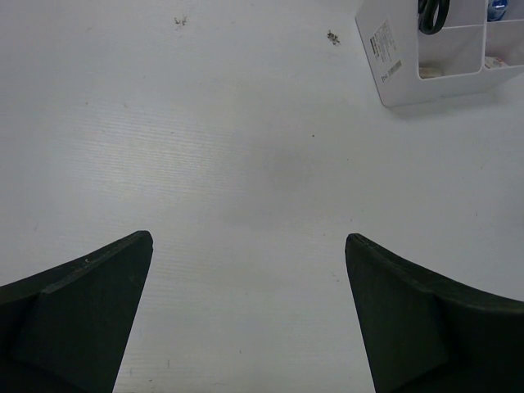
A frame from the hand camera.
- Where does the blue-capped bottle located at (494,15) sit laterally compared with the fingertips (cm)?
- right: 27.3 centimeters
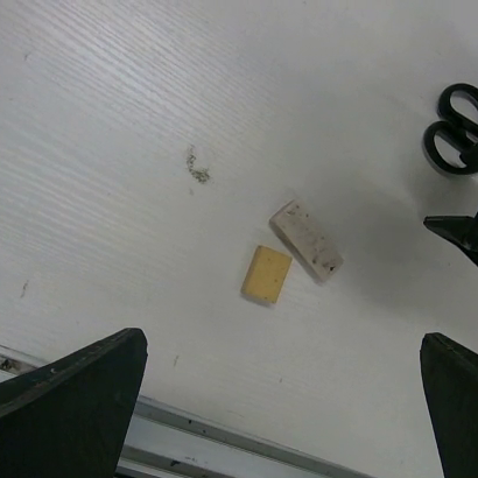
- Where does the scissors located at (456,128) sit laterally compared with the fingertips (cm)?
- right: 12.1 centimeters
